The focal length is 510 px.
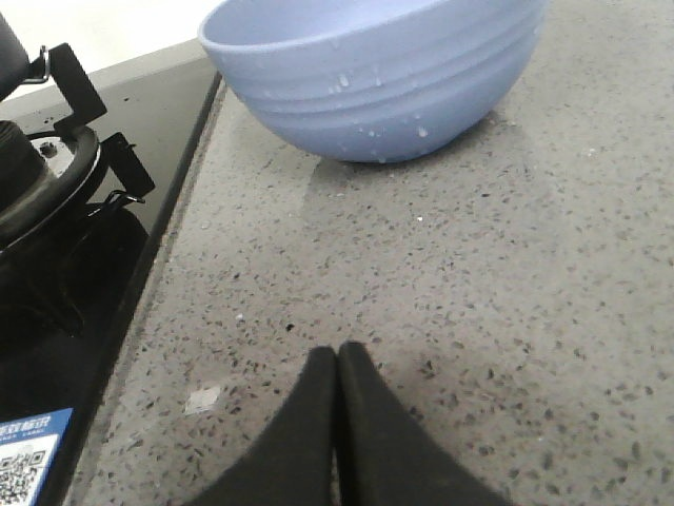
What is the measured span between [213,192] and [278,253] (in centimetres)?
7.6

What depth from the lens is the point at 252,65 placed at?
17.9 cm

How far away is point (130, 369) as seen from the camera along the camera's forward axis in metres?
0.182

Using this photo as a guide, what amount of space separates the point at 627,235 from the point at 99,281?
20.3cm

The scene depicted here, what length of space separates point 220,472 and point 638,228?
0.475 feet

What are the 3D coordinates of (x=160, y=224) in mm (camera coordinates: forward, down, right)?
(249, -9, -87)

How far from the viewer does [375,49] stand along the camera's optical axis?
153 millimetres

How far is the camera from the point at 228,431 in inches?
5.91

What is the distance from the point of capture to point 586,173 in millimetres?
191

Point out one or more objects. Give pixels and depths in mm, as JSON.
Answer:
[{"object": "QR code", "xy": [26, 453], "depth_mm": 156}, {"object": "counter", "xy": [474, 274], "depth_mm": 168}, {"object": "light-blue bowl", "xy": [378, 73], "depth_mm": 159}]

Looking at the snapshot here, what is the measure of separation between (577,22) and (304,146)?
18.8cm

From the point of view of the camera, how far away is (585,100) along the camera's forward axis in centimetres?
22.9

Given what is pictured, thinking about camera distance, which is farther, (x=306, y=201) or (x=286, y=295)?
(x=306, y=201)

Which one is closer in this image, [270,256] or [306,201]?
[270,256]

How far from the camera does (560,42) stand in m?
0.279

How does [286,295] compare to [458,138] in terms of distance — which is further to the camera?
[458,138]

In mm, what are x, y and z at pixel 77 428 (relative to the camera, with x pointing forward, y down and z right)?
(161, 58, -81)

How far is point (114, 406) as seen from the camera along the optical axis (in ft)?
0.559
